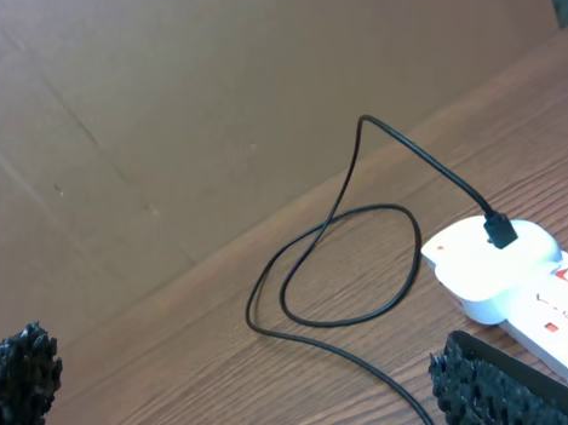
(1) Is the socket at (548, 291) sitting left or right of the fingertips?
Solution: right
(2) Is the white adapter at (493, 274) sitting left or right of the fingertips?
Solution: right
(3) If the gripper moves 30 cm in the direction it points, is it still short of the socket at (548, 291), or not?
Solution: No.
